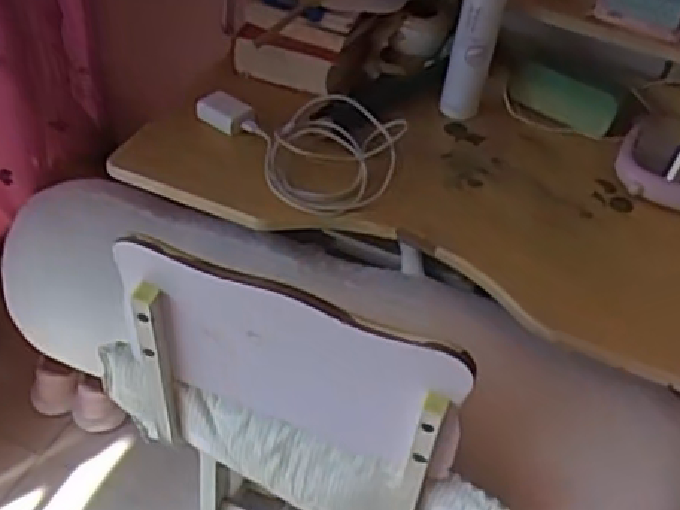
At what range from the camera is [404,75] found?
1205 mm

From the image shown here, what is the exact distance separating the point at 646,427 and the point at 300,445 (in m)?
0.362

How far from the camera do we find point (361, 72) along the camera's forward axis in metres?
1.187

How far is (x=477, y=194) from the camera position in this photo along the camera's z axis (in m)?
1.046

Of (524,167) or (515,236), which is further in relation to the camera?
(524,167)

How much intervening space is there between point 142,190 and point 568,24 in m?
0.580

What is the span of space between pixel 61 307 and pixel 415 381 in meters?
0.486

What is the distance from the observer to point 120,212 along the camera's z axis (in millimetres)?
1027

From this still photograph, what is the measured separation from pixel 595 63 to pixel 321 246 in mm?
456

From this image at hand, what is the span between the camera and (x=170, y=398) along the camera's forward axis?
903mm

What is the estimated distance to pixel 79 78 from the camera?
1573 millimetres

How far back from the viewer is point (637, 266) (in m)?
0.978

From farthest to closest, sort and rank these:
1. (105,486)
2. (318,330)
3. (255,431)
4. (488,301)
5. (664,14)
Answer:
(105,486), (664,14), (488,301), (255,431), (318,330)

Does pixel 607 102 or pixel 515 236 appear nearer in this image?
pixel 515 236

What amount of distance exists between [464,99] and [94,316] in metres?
0.549

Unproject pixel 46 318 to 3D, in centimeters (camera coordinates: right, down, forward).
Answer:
(-34.8, 7.5, 102.3)

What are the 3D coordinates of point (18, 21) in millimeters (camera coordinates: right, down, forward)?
(-498, -361, 1336)

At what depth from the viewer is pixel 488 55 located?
1.112 m

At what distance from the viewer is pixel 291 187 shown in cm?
101.5

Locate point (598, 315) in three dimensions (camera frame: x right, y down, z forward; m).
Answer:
(0.274, 0.064, 0.904)

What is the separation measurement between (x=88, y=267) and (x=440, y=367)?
1.583 feet

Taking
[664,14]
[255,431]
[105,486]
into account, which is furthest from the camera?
[105,486]

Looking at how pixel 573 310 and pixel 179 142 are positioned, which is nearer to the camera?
pixel 573 310
